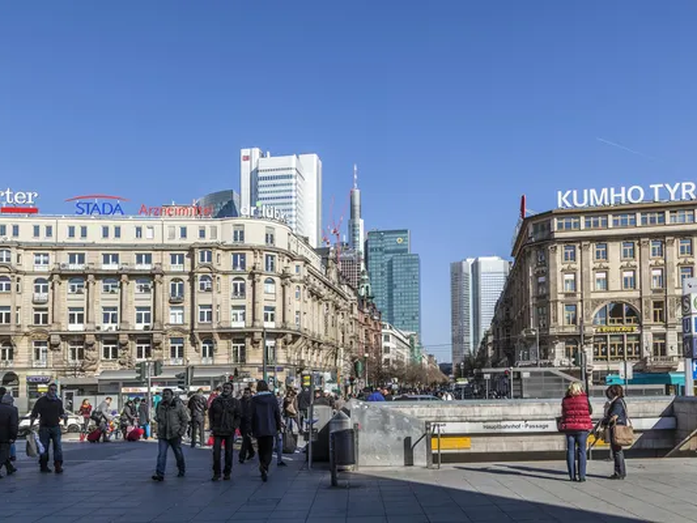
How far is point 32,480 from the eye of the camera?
15870mm

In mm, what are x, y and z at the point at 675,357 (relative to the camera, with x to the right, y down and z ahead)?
(30224, 8887, 77500)

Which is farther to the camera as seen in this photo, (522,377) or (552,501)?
(522,377)

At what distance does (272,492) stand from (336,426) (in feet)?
6.84

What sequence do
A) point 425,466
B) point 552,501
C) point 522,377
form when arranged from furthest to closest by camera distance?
point 522,377 > point 425,466 > point 552,501

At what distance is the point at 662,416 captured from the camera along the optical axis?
59.0ft

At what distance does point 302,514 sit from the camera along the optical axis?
11.3 meters

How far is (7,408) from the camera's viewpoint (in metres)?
16.8

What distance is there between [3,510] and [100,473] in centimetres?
475

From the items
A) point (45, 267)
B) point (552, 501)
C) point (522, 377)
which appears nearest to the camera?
point (552, 501)

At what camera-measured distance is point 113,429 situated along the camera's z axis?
33.6 meters

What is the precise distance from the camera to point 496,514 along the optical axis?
10.8 m

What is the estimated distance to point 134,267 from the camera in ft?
255

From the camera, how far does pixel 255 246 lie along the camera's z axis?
3140 inches

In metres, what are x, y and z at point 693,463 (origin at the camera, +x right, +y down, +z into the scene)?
(6.55, 3.83, 15.91)

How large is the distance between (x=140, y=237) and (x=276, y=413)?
65.7 metres

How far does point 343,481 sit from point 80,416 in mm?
27774

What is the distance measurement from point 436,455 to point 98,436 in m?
15.5

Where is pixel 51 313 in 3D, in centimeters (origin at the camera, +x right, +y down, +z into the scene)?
(-2698, 470, 7703)

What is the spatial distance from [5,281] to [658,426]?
2704 inches

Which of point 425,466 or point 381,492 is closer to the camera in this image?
point 381,492

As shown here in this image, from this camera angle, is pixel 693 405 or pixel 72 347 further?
pixel 72 347

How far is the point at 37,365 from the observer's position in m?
76.7
